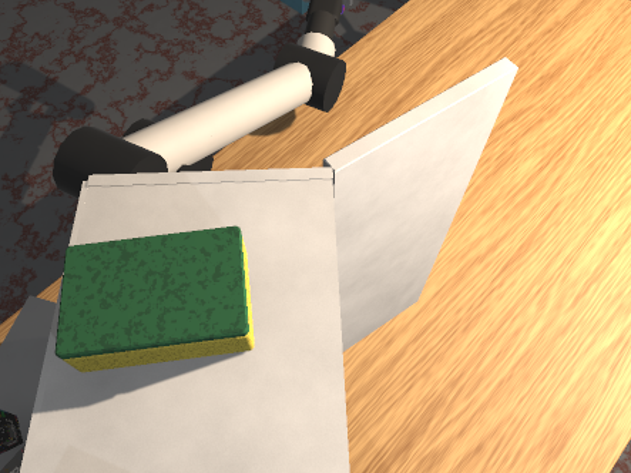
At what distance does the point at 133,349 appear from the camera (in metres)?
0.270

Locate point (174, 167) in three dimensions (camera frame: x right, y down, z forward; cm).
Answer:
(-17.6, -8.7, 66.4)

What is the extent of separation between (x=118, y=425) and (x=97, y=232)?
12.0 cm

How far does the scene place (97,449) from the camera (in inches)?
10.80

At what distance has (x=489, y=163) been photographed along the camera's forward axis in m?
0.936

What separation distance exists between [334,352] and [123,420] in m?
0.117

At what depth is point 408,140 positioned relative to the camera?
384 millimetres

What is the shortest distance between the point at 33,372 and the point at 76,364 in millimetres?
577

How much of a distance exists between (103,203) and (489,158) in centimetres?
74.9

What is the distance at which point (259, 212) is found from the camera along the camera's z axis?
341mm

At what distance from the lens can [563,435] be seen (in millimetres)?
724

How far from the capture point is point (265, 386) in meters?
0.289

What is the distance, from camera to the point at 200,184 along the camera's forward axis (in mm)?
352

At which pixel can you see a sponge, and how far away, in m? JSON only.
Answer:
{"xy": [154, 299], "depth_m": 0.278}

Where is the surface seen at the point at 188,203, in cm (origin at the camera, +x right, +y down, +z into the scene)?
(-8.2, -2.2, 34.5)
